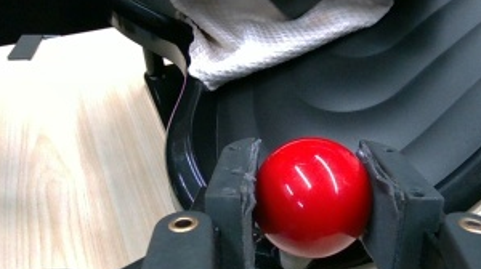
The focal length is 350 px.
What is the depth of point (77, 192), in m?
0.25
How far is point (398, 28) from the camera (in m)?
0.17
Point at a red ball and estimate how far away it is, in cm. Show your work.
Pixel: (313, 188)
Edge pixels: (313, 138), (313, 256)
Apparent span = 256 - 138 = 118 px
Real span: about 3.1 cm
Depth = focal length * real span / apparent span = 350 * 3.1 / 118 = 9.2 cm
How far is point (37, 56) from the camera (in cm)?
34.8
